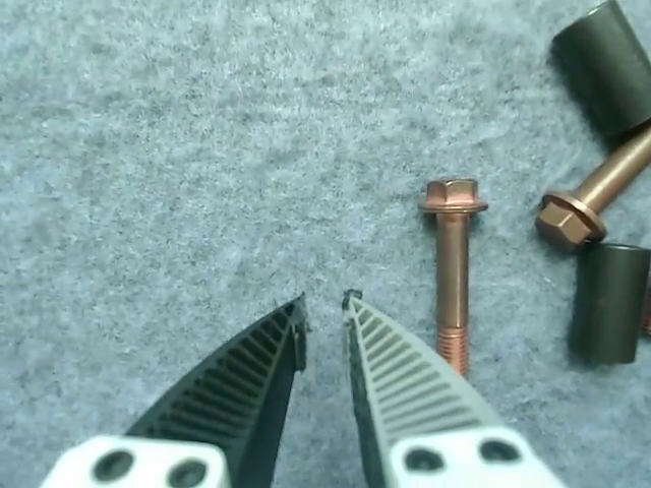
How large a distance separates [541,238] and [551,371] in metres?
0.044

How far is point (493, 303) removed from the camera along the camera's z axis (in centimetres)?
15.0

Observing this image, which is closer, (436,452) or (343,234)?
(436,452)

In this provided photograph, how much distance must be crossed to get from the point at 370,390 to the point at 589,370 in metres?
0.093

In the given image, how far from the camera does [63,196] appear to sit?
0.160 metres

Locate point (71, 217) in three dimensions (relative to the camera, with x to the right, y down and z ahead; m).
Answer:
(-0.088, -0.009, 0.160)

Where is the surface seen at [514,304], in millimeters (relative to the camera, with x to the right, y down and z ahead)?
(61, 20, 149)

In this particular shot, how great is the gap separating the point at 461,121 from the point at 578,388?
94mm

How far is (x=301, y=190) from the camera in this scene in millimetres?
153

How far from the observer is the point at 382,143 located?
15.0 cm

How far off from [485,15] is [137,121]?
11.9 cm

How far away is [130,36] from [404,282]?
123mm

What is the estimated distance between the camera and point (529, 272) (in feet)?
0.487

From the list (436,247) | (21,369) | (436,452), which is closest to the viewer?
(436,452)

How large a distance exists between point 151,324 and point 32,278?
4.6 cm

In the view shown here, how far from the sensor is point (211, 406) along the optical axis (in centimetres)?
9.2

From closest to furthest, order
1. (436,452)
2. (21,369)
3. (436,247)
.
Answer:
(436,452) < (436,247) < (21,369)

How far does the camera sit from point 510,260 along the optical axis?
0.149m

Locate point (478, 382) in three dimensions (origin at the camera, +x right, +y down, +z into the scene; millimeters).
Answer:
(51, 46, 152)

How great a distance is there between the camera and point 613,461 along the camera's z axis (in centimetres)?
15.0

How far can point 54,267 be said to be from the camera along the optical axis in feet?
0.532

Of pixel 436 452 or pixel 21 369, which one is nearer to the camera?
pixel 436 452

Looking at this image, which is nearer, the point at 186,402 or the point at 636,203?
the point at 186,402
